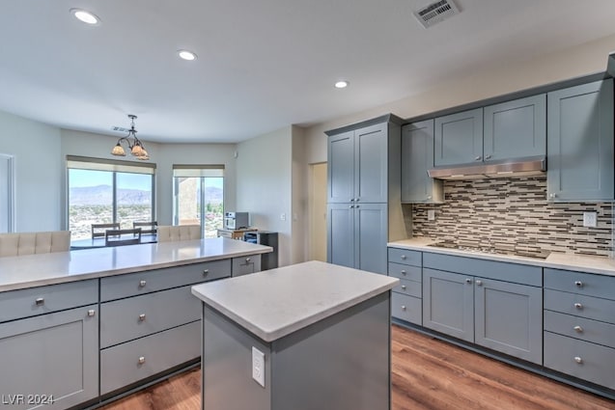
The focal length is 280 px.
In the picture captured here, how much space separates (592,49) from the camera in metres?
2.30

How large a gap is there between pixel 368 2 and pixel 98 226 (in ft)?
15.4

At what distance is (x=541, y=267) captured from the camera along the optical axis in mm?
2089

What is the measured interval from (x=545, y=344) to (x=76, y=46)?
175 inches

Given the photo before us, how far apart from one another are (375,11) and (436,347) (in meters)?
2.84

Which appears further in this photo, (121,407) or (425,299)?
(425,299)

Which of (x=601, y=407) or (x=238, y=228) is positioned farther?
(x=238, y=228)

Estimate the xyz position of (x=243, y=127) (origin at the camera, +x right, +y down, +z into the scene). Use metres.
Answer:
(-1.15, -1.39, 4.95)

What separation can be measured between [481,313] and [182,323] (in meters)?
2.47

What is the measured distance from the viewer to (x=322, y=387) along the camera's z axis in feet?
3.68

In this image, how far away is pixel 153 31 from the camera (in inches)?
83.6

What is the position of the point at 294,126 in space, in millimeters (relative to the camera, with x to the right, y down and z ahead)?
(-220, -1360, 4785)

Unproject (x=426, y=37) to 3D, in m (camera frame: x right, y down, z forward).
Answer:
(0.95, -1.34, 2.19)

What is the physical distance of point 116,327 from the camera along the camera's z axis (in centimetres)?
180

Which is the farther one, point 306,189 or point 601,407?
point 306,189

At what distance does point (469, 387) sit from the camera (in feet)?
6.53

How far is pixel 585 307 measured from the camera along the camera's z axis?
1.91 metres

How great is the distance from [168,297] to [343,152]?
2.52 m

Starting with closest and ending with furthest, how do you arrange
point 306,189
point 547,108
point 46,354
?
point 46,354
point 547,108
point 306,189

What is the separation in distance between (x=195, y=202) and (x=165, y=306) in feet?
15.0

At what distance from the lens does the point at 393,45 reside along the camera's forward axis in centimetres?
232

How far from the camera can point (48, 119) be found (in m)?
4.35

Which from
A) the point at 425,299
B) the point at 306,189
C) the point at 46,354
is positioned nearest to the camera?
the point at 46,354
